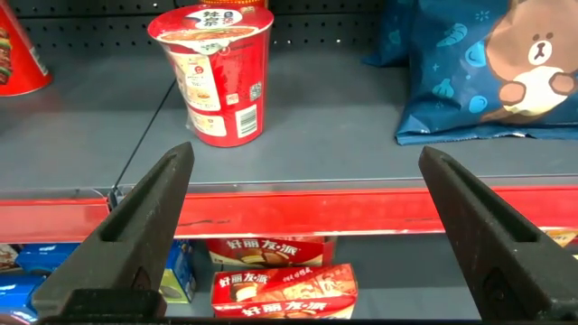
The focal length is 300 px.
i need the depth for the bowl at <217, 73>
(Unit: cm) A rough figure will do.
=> 22
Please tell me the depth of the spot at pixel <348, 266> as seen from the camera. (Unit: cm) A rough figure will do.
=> 48
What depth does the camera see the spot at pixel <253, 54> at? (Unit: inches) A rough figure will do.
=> 9
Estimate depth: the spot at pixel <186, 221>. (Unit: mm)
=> 250
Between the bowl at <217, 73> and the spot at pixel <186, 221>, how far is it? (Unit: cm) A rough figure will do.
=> 12
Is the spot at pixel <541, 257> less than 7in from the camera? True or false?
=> True.
